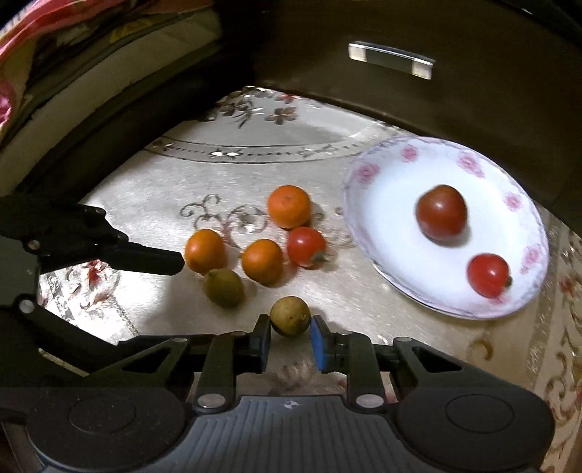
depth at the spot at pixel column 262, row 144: 29 cm.
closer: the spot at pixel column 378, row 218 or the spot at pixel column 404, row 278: The spot at pixel column 404, row 278.
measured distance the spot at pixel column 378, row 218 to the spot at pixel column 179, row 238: 17 cm.
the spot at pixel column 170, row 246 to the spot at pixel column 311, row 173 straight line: 15 cm.
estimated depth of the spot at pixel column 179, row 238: 23 cm.
